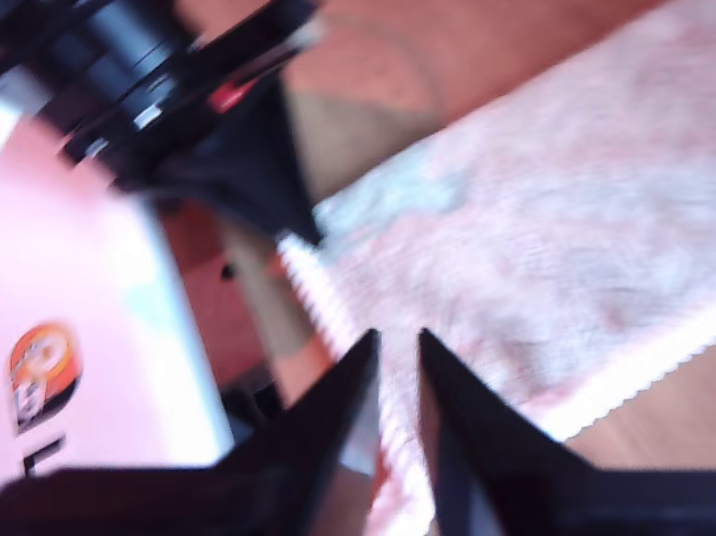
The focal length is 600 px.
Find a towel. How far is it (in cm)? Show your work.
Location: (592, 167)
Edges: (502, 96), (673, 369)
Apparent size = √((673 − 502)² + (369 − 96)²) = 322 px
True size ≈ 13.6 cm
Distance from the camera = focal length × true size ÷ apparent size = 600 × 13.6 ÷ 322 = 25.3 cm
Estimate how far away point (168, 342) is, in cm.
27.4
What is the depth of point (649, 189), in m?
0.241
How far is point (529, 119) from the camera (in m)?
0.269
